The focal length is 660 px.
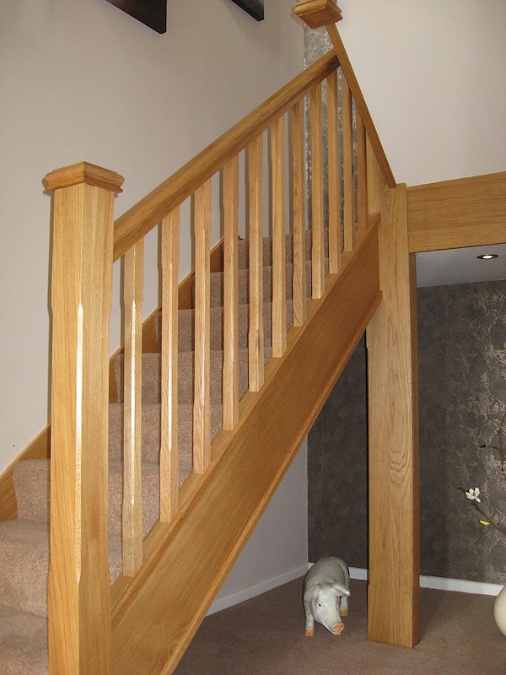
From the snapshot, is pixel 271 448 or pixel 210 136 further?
pixel 210 136

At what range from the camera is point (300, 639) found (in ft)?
9.34

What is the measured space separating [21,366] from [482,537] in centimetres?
259

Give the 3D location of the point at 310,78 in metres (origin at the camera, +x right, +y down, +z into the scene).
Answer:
(0.19, -0.86, 2.19)

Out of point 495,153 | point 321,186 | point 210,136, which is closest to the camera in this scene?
point 321,186

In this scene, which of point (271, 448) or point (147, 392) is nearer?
point (271, 448)

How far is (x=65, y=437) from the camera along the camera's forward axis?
1.27 metres

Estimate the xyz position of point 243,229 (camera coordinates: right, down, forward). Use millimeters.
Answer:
(-56, -620, 3750)

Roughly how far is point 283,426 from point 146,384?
2.64ft

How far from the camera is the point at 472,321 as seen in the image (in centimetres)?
367

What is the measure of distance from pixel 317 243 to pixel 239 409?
74 centimetres

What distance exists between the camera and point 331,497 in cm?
402

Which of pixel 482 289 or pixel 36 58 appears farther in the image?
pixel 482 289

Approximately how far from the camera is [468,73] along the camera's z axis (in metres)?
2.72

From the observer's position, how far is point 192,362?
7.95ft

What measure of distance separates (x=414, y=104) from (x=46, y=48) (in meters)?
1.56

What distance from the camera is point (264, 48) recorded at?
4.05 meters

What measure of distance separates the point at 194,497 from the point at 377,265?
5.09 feet

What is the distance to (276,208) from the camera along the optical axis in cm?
201

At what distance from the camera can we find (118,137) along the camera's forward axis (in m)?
2.89

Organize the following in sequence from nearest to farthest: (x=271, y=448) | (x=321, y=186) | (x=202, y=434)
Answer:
(x=202, y=434)
(x=271, y=448)
(x=321, y=186)

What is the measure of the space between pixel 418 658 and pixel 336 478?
4.82 ft

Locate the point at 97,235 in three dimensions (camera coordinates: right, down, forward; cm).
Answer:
(-31, -20, 131)
